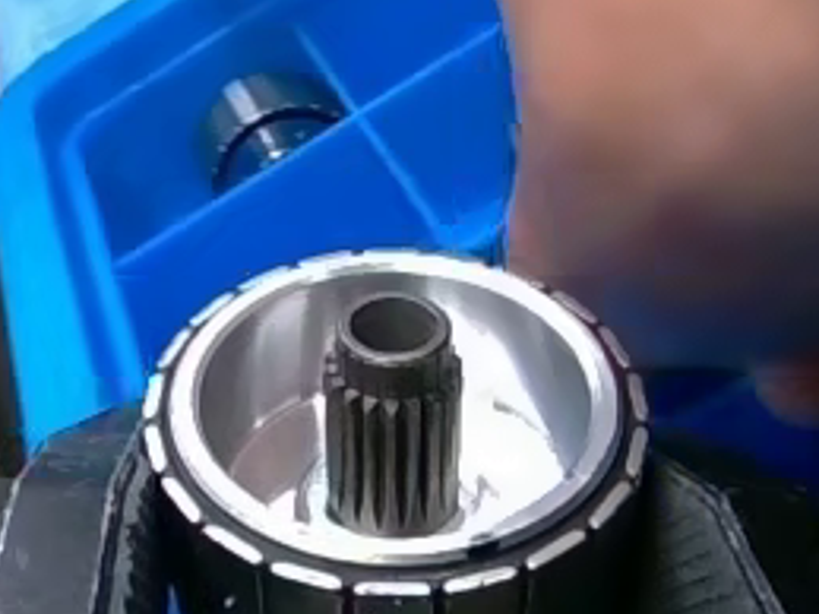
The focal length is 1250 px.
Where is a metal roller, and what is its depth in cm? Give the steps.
Pixel: (400, 438)
Endpoints: (150, 458), (625, 553)
Size in the image = √((625 - 150)² + (553 - 458)²) = 484 px
Actual size ≈ 3.2 cm
Distance from the camera = focal length × actual size / size in the image = 1250 × 3.2 / 484 = 8.3 cm
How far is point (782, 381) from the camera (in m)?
0.13
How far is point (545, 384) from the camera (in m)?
0.09
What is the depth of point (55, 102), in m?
0.26
